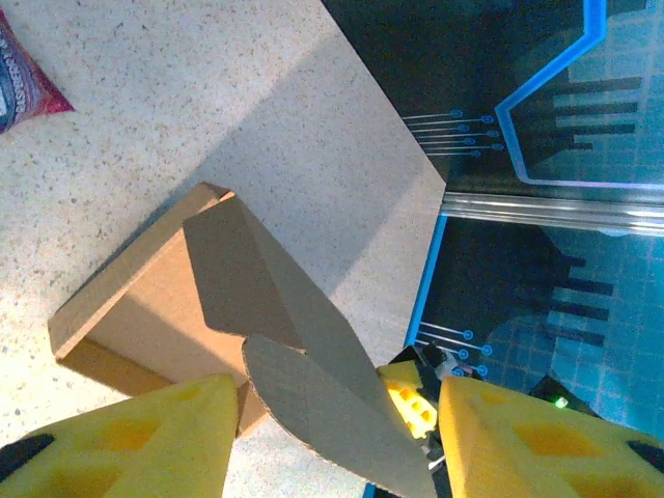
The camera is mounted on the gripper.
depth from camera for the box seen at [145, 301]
I'd say 12.1 inches.
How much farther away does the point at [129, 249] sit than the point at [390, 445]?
The point at [129, 249] is 1.6 inches farther back.
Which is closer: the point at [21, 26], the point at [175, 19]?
Going with the point at [21, 26].
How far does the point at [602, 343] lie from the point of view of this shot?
Estimated at 25.2 inches.
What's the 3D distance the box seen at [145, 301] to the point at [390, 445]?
roughly 8.1 inches
